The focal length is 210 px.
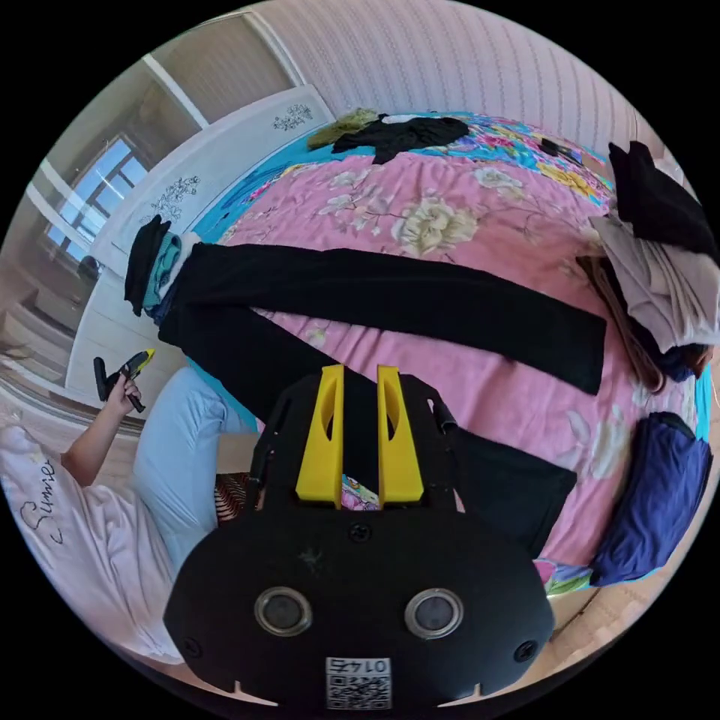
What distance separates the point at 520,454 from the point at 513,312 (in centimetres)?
16.4

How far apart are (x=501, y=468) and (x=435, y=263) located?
0.279 meters

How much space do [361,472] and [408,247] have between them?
0.351 metres

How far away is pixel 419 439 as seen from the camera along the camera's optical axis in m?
0.076

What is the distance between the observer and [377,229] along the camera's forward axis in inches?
14.11

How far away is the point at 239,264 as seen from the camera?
1.386ft

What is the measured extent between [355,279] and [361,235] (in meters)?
0.148

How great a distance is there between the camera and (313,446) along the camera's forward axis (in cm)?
7.4

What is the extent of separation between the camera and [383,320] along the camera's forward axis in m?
0.270

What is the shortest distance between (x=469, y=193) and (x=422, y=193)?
10.1cm

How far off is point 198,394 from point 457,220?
664mm

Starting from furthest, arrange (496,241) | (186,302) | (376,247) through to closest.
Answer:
1. (186,302)
2. (376,247)
3. (496,241)

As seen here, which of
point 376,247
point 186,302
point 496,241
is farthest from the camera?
point 186,302

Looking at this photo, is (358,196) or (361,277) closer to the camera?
(361,277)

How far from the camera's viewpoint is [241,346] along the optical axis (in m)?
0.339

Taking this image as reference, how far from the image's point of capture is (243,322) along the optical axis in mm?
358

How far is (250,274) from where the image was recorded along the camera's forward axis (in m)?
0.388

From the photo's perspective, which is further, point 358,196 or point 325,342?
point 358,196

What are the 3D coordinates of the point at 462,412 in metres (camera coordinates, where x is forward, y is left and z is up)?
(0.212, -0.115, -0.049)

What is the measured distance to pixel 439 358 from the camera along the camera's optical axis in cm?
23.8

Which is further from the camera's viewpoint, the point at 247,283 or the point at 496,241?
the point at 247,283

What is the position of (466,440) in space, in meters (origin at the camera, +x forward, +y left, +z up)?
(0.199, -0.116, -0.078)

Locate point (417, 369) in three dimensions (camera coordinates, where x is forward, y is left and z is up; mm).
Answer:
(243, -71, -2)
